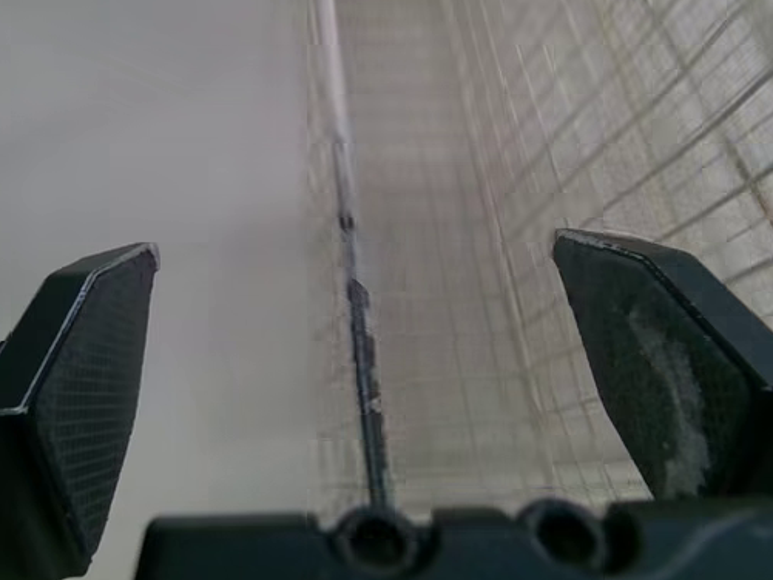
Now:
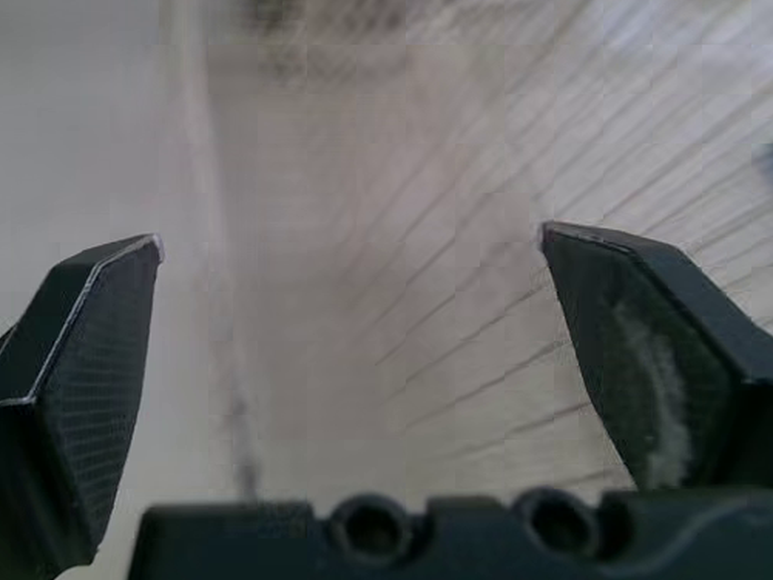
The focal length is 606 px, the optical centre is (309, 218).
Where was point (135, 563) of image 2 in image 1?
on the gripper
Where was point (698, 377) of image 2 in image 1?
on the gripper
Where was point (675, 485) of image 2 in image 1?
on the gripper
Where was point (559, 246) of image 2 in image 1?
on the gripper
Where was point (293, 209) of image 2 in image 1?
[417, 106]
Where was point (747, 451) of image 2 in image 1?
on the gripper
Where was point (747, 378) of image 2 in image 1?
on the gripper
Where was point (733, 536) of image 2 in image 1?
on the gripper
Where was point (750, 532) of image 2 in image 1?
on the gripper
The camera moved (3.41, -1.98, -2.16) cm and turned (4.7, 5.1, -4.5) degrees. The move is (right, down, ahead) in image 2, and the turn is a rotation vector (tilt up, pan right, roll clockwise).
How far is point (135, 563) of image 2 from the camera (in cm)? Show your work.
Same point in image 1: it moves with the camera, so can't triangulate
Depth by eye: about 4.9 cm
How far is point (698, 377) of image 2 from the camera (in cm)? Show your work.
Same point in image 1: it moves with the camera, so can't triangulate
Depth by eye: about 6.4 cm
